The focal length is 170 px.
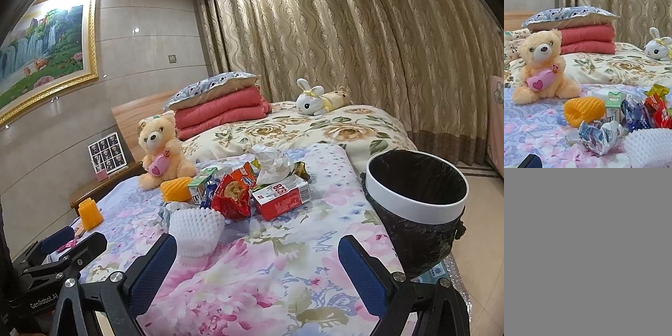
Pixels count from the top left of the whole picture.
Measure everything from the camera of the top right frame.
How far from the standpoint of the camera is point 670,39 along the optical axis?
91.9 centimetres

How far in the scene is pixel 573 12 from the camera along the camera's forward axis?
3.359 ft

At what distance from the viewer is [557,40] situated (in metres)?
0.509

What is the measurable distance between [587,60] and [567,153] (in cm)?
64.6

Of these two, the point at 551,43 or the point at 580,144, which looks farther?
the point at 551,43

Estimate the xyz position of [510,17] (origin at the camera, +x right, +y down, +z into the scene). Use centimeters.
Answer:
(-67.6, -57.6, 131.9)

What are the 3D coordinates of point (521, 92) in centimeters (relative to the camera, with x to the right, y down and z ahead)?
(-19.1, 1.9, 47.4)

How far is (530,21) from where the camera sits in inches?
39.21

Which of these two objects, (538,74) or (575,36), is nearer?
(538,74)

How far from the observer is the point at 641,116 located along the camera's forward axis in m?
0.304

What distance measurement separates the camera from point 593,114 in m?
0.344

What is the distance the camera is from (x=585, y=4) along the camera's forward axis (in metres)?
1.833

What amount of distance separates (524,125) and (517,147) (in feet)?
0.266

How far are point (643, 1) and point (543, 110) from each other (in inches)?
63.93

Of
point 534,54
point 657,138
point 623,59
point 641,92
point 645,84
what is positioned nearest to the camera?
point 657,138

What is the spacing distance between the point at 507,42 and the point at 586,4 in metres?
1.045

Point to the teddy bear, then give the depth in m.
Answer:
[542,68], 0.478 m

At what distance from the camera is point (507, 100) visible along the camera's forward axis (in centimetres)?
50.7
